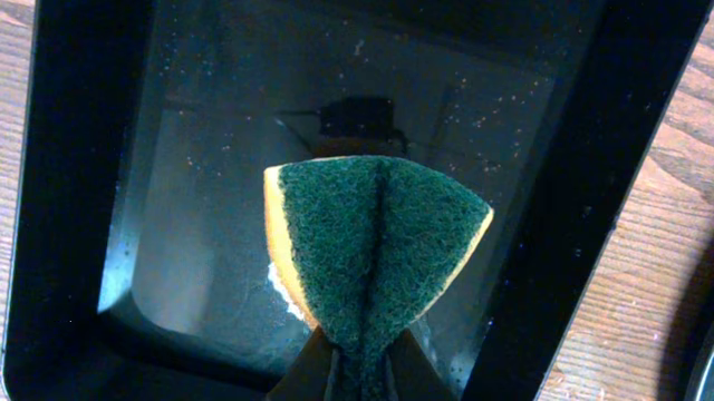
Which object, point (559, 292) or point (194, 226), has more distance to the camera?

point (194, 226)

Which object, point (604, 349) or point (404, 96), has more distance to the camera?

point (604, 349)

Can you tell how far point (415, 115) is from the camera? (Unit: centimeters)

14.7 cm

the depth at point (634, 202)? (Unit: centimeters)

16.1 cm

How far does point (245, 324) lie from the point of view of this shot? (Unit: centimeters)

16.6 cm

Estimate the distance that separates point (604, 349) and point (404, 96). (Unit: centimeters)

15.7 cm

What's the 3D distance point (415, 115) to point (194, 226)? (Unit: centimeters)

10.5 cm

